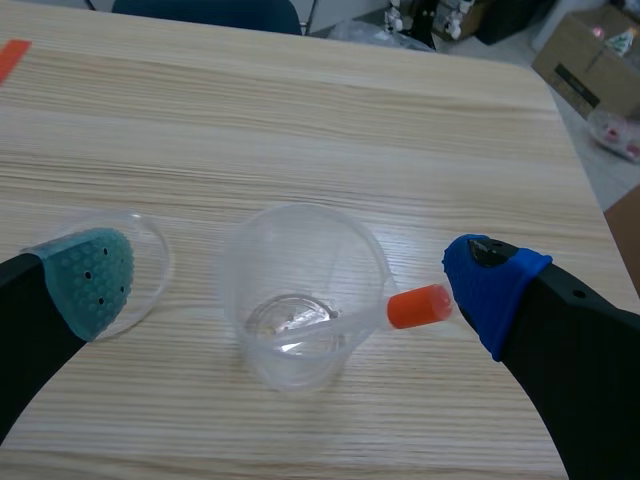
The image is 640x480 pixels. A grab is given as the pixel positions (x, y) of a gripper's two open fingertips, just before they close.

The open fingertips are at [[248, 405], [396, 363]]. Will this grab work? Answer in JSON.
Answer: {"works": false, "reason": "misses"}

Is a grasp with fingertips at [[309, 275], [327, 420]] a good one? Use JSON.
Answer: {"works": false, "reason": "misses"}

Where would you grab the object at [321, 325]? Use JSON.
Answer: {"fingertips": [[243, 353], [386, 329]]}

